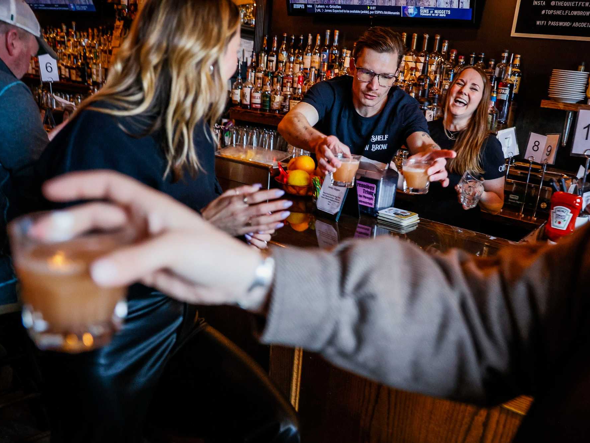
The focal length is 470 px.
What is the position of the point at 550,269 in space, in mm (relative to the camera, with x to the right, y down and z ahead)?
(413, 77, 755)

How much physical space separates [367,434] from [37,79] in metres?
6.04

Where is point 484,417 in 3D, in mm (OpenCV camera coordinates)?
(566, 584, 1396)

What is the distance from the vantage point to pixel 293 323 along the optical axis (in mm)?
685

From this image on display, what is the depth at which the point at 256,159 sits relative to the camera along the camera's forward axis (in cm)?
318

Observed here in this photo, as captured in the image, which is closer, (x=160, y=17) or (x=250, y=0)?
(x=160, y=17)

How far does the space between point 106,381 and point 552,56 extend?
3.58 meters

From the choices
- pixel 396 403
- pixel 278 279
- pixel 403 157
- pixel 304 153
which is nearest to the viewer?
pixel 278 279

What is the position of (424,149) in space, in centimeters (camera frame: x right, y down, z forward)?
(71, -40, 259)

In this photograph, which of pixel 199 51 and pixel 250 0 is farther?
pixel 250 0

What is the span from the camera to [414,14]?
12.1ft

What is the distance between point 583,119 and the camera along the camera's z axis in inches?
98.4

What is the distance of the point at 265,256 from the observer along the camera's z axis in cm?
68

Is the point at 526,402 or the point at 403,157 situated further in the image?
the point at 403,157

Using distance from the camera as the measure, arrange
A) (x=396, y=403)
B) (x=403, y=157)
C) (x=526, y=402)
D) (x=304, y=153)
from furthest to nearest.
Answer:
(x=304, y=153) > (x=403, y=157) > (x=396, y=403) > (x=526, y=402)

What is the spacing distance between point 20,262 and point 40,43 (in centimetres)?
227

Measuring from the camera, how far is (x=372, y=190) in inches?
86.8

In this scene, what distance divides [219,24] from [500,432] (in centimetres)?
145

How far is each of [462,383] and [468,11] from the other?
341cm

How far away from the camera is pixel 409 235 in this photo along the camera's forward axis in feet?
6.63

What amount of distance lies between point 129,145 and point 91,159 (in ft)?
0.36

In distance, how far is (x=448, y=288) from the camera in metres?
0.77

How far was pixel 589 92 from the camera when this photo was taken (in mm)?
3020
